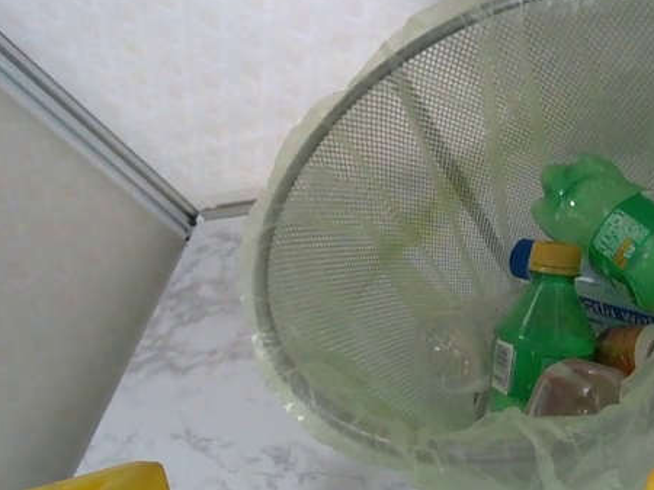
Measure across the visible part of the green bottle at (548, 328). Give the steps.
Physical size ≈ 5.7 cm
Edges: (498, 324), (594, 332)
Size in the image = sqrt((594 - 498)^2 + (332 - 324)^2) = 96 px
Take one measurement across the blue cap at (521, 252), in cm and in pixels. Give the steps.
Physical size ≈ 3.1 cm
Edges: (518, 277), (523, 238)
Size in the image = sqrt((523 - 518)^2 + (277 - 238)^2) = 39 px
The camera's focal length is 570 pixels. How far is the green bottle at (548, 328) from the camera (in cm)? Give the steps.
Distance = focal length * physical size / size in the image = 570 * 5.7 / 96 = 33.8 cm
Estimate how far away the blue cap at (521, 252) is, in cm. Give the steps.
Distance = focal length * physical size / size in the image = 570 * 3.1 / 39 = 45.3 cm
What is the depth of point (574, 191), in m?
0.355
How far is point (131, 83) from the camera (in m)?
0.713
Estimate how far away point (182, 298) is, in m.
0.795
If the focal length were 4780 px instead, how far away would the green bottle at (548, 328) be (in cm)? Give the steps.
Distance = focal length * physical size / size in the image = 4780 * 5.7 / 96 = 283.8 cm
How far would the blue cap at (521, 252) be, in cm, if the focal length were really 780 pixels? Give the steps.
Distance = focal length * physical size / size in the image = 780 * 3.1 / 39 = 62.0 cm
